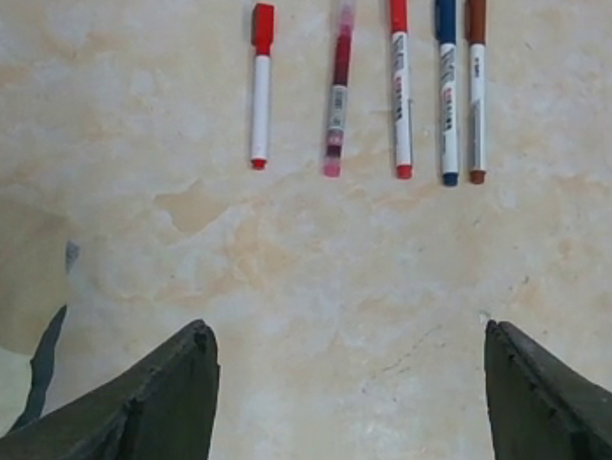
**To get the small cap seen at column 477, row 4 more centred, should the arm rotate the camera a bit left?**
no

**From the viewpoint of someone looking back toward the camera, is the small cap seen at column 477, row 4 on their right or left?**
left

